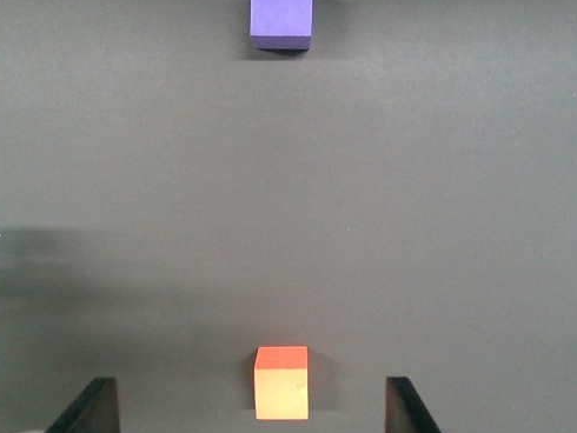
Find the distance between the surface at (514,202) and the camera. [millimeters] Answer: 531 mm
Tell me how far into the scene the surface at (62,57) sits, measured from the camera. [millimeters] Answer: 518 mm
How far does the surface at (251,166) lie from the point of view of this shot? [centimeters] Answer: 53.1 cm
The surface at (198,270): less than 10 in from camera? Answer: no
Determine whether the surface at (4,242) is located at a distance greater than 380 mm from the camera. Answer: yes
